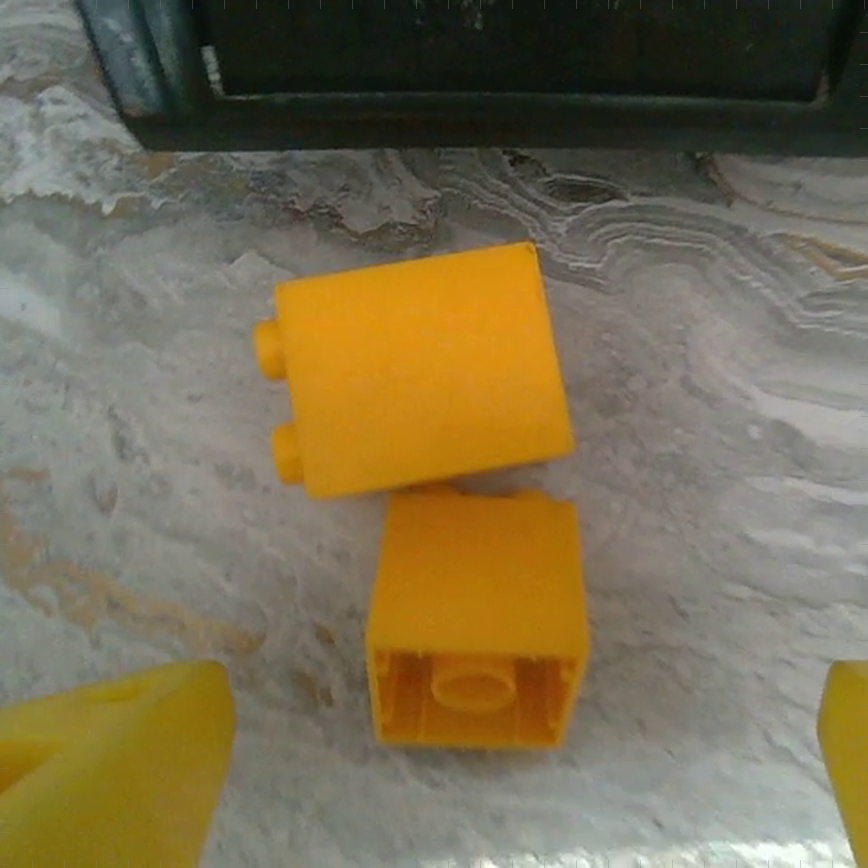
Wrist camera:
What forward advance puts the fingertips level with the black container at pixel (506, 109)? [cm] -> 4.8
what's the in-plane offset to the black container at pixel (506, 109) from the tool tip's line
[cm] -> left 0.3; up 7.0
